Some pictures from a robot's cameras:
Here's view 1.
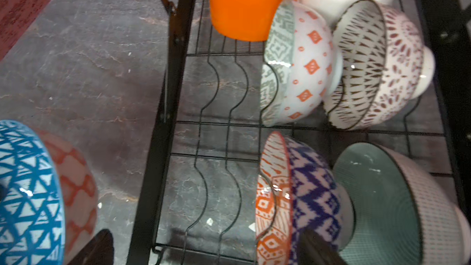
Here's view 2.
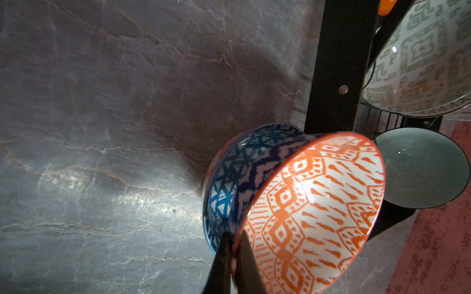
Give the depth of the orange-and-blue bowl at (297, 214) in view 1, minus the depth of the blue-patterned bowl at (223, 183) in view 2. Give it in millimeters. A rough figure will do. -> 38
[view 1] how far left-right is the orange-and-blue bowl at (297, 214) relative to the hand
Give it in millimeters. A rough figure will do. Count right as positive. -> +60
